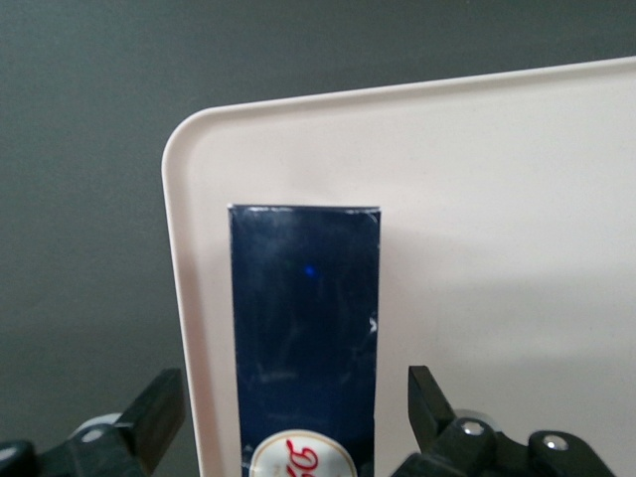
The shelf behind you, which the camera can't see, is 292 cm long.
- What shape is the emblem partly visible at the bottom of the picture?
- Round
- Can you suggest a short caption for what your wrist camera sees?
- Dark blue box on a pale tray
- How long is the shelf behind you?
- 292 cm
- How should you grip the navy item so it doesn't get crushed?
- Gently, by its two long sides
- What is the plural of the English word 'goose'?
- Geese
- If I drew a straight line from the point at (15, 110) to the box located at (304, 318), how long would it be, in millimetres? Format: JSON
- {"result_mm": 197}
